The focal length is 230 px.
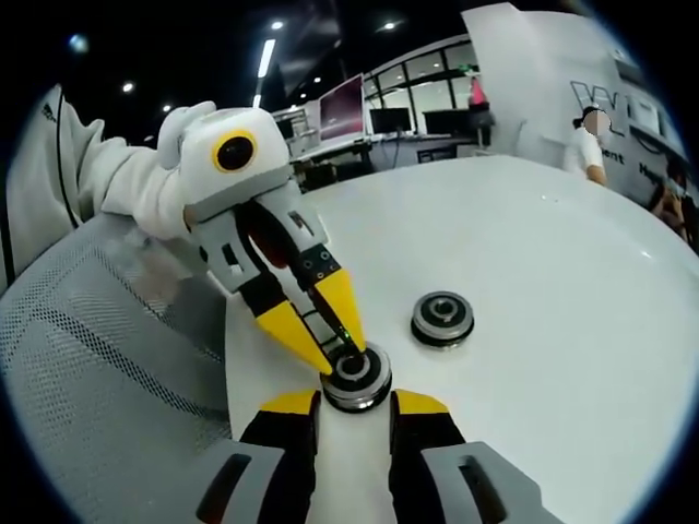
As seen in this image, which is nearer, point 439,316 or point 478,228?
point 439,316

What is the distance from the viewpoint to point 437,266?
0.217 meters

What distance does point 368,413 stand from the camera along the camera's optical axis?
0.381ft

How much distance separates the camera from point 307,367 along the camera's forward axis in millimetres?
151

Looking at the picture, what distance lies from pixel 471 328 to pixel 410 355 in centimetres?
4.5

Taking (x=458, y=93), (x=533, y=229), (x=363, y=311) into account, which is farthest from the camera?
(x=458, y=93)

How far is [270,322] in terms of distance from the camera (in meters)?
0.115

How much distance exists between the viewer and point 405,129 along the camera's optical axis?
2.167 m

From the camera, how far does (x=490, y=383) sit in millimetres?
111

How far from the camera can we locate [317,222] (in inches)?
5.83

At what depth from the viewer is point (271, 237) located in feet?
0.522

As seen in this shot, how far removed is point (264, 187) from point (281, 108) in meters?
4.976

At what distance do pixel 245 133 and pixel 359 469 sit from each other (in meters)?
0.195

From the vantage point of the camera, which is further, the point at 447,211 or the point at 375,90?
the point at 375,90

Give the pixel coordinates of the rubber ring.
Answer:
[358,400]

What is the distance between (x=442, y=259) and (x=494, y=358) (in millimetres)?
124

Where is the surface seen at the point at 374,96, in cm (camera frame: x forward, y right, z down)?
(334.3, 40.6, -340.6)

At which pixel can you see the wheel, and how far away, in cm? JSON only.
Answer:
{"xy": [356, 377], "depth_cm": 11.7}

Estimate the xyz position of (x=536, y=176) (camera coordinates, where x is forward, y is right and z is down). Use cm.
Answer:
(48.1, 56.0, -30.7)
